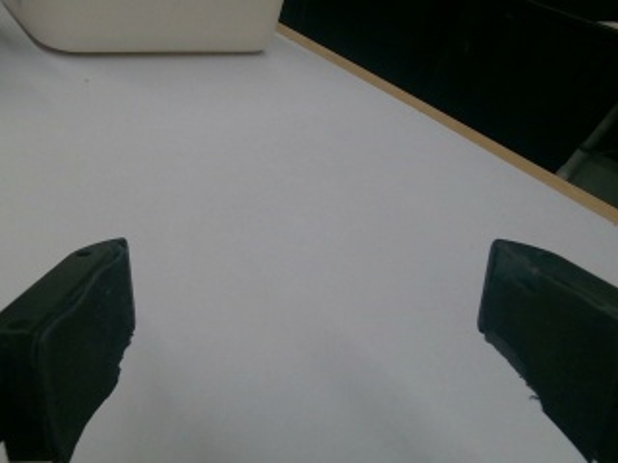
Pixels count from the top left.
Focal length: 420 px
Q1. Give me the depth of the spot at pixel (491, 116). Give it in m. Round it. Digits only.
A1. 1.57

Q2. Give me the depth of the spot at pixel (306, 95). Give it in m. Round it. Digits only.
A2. 0.40

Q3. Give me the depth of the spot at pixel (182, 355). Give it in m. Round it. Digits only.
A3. 0.16

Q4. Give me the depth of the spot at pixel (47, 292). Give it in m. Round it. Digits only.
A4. 0.06

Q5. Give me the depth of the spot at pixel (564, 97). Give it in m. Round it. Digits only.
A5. 1.44

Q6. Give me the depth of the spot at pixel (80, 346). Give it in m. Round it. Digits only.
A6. 0.06

